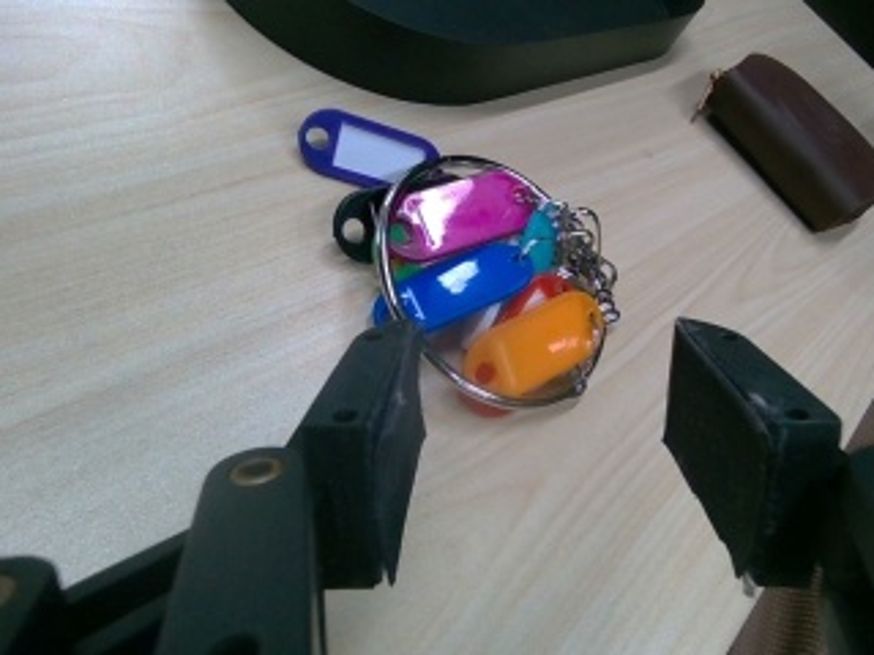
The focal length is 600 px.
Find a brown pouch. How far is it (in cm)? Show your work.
Position in the image: (787, 129)
Edge pixels: (731, 69), (863, 211)
Span in pixels = sqrt((863 - 731)^2 + (211 - 69)^2) = 194 px
Physical span ≈ 9.9 cm
Depth = focal length * physical span / span in pixels = 600 * 9.9 / 194 = 30.6 cm
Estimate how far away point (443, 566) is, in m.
0.146
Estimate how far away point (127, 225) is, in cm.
15.3
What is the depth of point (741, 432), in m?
0.077
